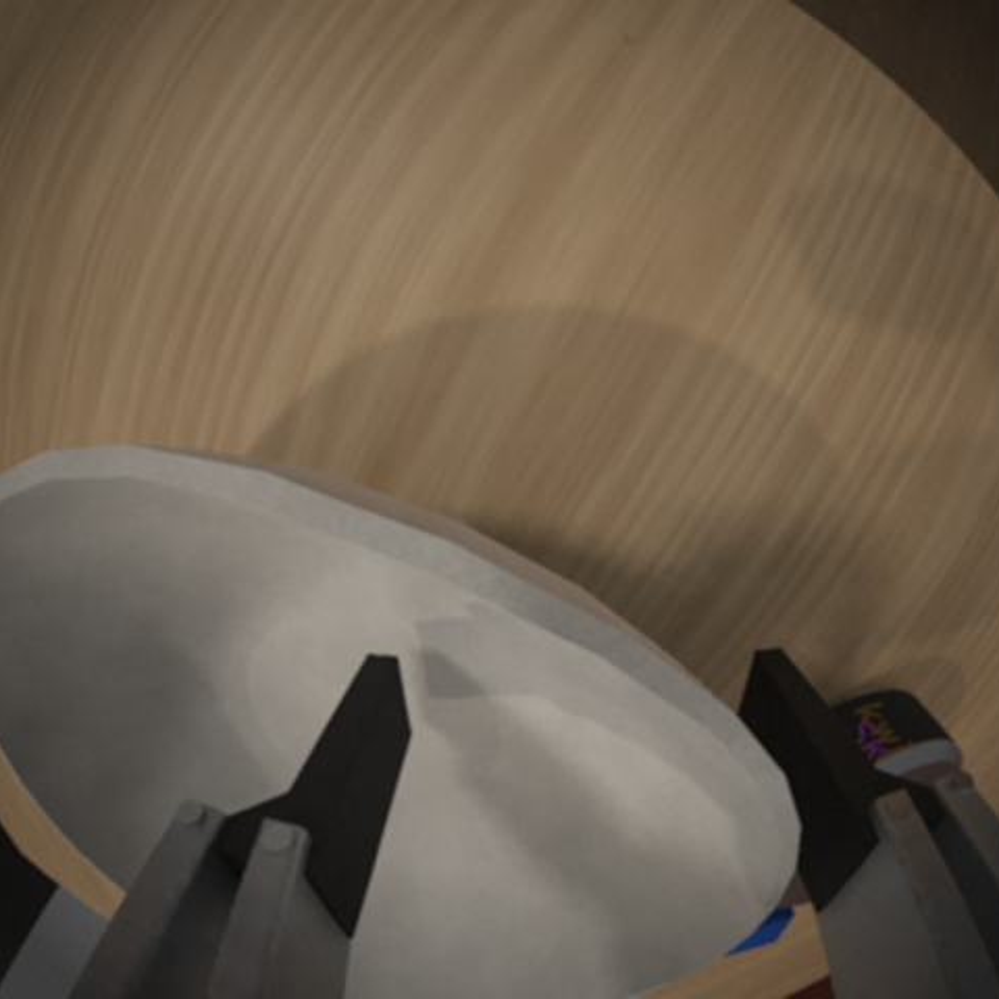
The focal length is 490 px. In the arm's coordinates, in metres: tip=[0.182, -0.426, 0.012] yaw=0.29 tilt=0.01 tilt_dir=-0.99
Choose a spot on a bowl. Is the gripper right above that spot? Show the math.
Bowl: at (257, 650)
Spot straight below the gripper: (579, 701)
Gap right in the image ~ -0.083 m
Gap up in the image ~ 0.000 m
Image right, in the arm's axes = (cos(yaw), sin(yaw)) = (cos(0.29), sin(0.29)) = (0.958, 0.286)
Image up, in the arm's axes = (-sin(yaw), cos(yaw)) = (-0.286, 0.958)
Move = gap right * image right + gap up * image up = -0.083 * (0.958, 0.286) + 0.000 * (-0.286, 0.958) = (-0.080, -0.024) m
Target = tip + move = (0.182, -0.426) + (-0.080, -0.024) = (0.102, -0.450) m
Distance to move = sqrt((-0.080)**2 + (-0.024)**2) = 0.084 m
Lined up (within 0.02 m)? 0.084 >= 0.02, so no
